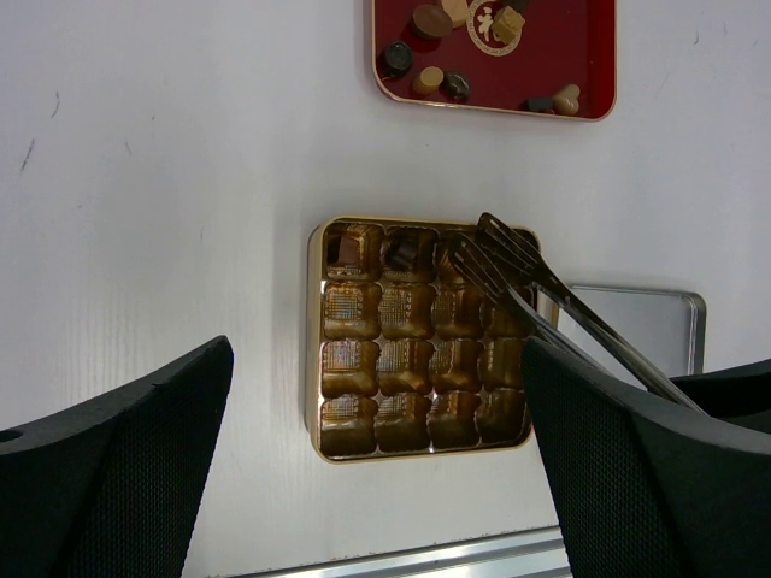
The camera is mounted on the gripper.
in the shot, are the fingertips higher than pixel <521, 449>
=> Yes.
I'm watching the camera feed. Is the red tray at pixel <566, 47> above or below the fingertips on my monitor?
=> The red tray at pixel <566, 47> appears above the fingertips in the image.
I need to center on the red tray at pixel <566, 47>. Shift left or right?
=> My answer: right.
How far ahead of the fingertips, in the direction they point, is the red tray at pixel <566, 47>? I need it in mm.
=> 381 millimeters.
